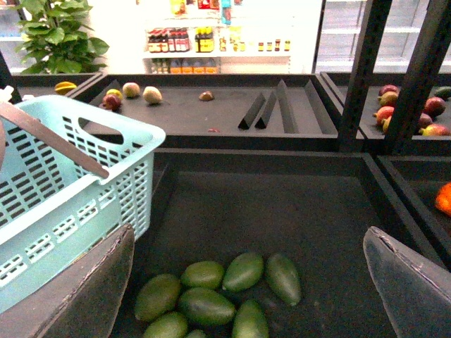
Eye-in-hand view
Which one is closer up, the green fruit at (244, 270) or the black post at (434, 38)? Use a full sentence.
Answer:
Of the green fruit at (244, 270) and the black post at (434, 38), the one in front from the camera's view is the green fruit.
